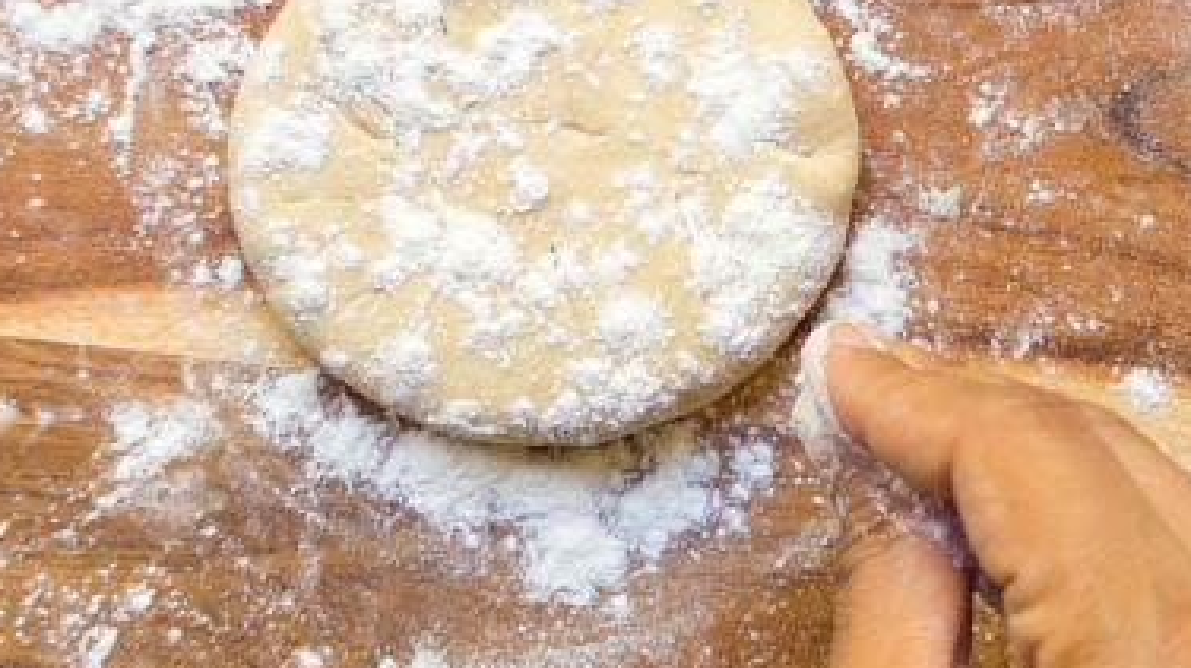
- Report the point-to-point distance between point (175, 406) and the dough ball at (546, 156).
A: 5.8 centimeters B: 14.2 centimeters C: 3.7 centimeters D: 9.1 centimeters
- D: 9.1 centimeters
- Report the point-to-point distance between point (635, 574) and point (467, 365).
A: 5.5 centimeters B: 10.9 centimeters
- A: 5.5 centimeters
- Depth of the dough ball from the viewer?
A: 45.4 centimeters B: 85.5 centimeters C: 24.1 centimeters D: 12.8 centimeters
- A: 45.4 centimeters
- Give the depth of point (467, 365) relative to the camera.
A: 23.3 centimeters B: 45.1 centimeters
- B: 45.1 centimeters
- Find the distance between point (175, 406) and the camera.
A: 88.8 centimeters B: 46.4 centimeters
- B: 46.4 centimeters
